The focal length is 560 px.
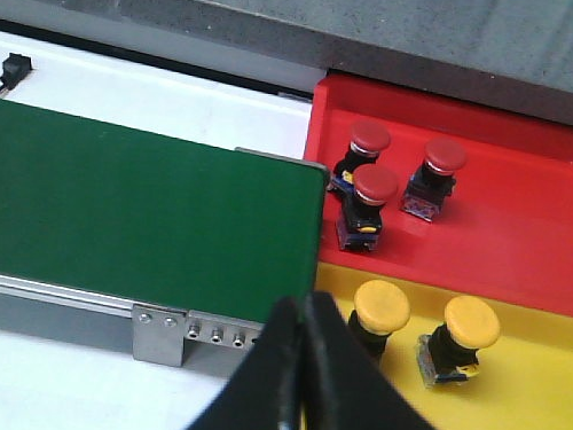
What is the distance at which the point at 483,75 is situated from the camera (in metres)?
0.56

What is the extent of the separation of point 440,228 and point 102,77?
14.83 inches

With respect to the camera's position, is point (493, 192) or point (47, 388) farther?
point (493, 192)

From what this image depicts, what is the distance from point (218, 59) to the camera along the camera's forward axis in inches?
23.66

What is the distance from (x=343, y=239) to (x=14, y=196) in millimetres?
254

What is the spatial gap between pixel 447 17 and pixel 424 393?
406 millimetres

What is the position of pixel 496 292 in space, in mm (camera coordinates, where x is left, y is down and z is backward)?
(-168, 62, -453)

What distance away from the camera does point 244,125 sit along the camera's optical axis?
581 millimetres

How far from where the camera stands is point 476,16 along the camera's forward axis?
2.053 ft

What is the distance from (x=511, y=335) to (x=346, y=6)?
1.192 feet

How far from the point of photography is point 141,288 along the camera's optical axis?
35.8 centimetres

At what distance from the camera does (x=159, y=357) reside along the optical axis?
39.5 cm

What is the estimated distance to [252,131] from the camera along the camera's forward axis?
0.58 metres

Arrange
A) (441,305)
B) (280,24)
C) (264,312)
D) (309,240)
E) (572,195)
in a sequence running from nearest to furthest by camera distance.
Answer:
(264,312)
(309,240)
(441,305)
(280,24)
(572,195)

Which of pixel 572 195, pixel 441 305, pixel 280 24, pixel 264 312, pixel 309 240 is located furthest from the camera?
pixel 572 195

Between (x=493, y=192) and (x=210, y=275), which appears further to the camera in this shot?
(x=493, y=192)

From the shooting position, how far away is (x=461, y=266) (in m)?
0.50

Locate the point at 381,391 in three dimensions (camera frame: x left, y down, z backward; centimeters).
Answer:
(-1.3, 2.5, -8.0)

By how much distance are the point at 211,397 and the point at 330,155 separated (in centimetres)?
27.1

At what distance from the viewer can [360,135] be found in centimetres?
48.0

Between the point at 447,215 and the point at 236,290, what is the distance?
10.32 inches

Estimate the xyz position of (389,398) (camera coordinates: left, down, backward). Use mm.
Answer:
(-14, 25, -78)

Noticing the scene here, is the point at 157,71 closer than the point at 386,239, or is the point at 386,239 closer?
the point at 386,239
